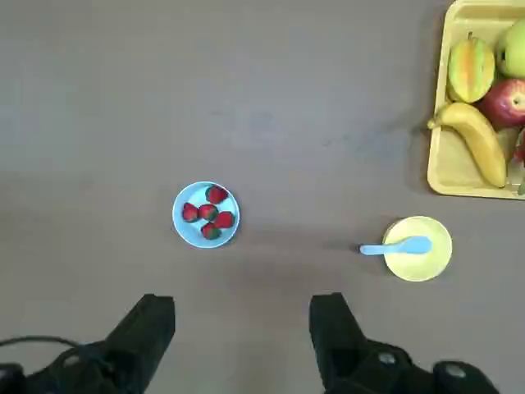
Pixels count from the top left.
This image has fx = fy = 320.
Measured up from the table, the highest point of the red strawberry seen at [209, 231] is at 0.039 m.
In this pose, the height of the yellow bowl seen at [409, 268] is 0.043 m.
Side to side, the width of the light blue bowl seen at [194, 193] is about 0.118 m.
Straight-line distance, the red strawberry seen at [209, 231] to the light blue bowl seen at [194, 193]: 0.076 m.
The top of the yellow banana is 0.065 m above the table.
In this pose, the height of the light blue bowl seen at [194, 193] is 0.039 m.
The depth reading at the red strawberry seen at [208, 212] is 0.569 m.
